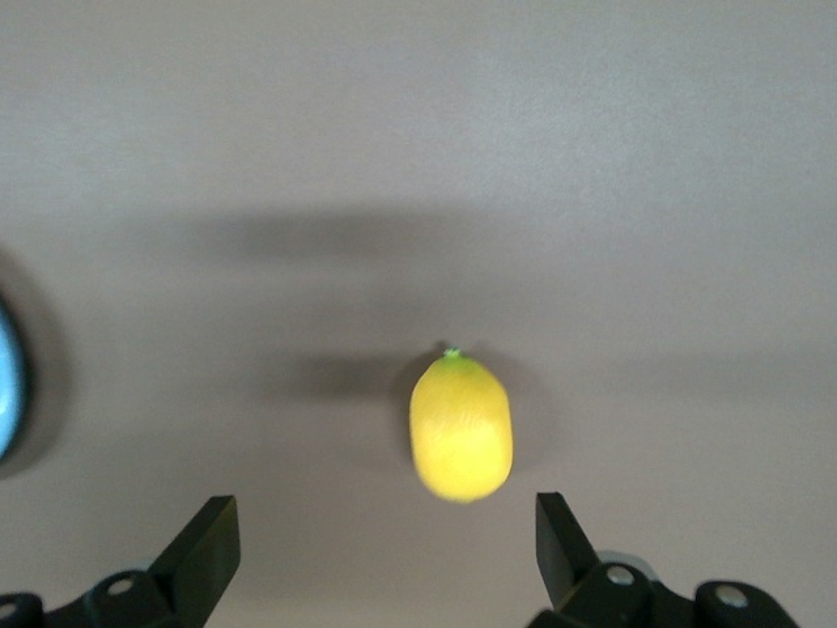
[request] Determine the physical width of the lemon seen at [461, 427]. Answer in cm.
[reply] Best guess: 5.7 centimetres.
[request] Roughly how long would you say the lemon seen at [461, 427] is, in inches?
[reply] I'd put the lemon seen at [461, 427] at 3.4 inches.
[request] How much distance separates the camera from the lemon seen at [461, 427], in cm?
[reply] 26.9 centimetres or so.
